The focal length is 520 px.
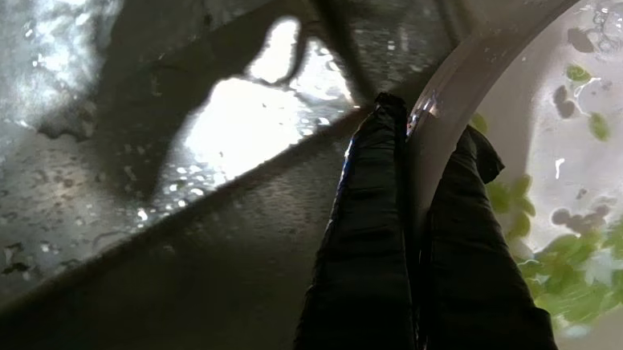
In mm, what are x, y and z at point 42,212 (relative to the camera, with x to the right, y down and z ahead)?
(-204, 28, 420)

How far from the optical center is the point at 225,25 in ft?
1.25

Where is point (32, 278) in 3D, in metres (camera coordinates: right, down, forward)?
(-0.219, 0.082, 0.436)

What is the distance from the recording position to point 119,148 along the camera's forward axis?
0.41 meters

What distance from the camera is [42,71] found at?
392 millimetres

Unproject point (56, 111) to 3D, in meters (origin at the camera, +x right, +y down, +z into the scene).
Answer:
(-0.186, -0.047, 0.400)

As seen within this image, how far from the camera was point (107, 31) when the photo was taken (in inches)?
15.19

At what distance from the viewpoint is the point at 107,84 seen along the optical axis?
395 millimetres

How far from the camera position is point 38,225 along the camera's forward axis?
1.386 feet

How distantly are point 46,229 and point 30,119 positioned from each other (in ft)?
0.28

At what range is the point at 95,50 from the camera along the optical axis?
389 millimetres

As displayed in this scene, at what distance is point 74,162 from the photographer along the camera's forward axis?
0.41m

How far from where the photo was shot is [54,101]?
0.40 m
